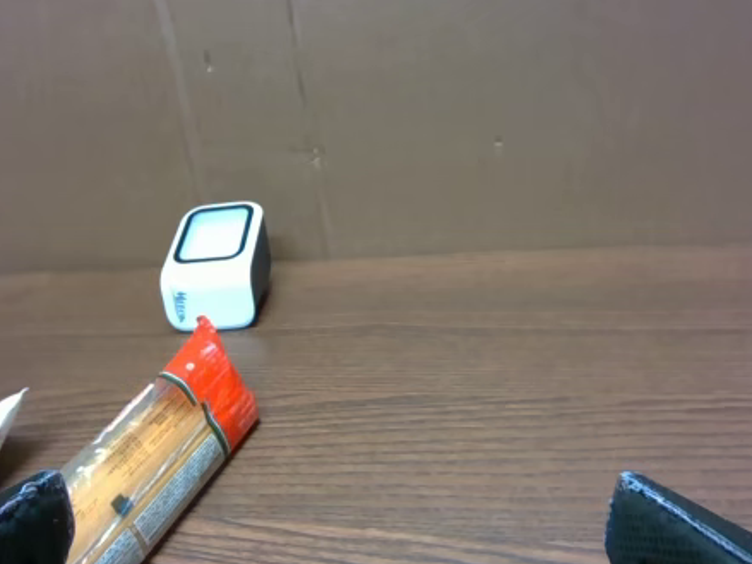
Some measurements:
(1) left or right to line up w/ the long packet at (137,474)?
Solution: left
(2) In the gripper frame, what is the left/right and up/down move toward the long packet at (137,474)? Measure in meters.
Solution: left by 0.107 m / down by 0.137 m
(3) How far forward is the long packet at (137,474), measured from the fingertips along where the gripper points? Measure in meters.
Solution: 0.159 m
